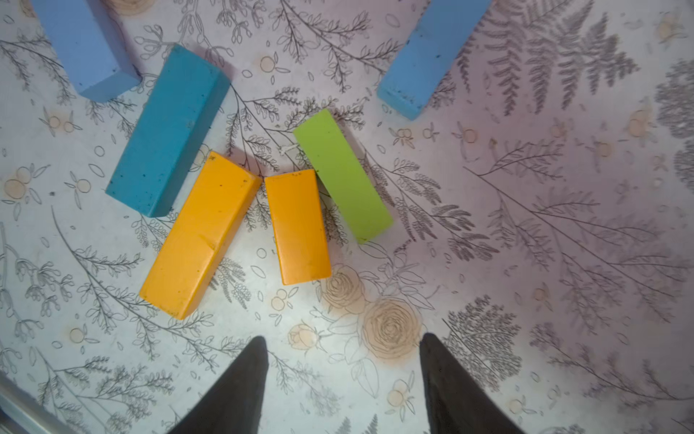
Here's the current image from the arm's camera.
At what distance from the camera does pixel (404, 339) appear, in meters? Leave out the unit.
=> 0.161
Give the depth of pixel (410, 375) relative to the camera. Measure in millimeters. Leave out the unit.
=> 162
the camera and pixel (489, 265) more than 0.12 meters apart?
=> yes
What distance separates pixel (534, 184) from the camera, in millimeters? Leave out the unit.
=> 158
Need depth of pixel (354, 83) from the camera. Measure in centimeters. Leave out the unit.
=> 15.4
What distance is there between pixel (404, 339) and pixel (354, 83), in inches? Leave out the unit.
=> 6.2
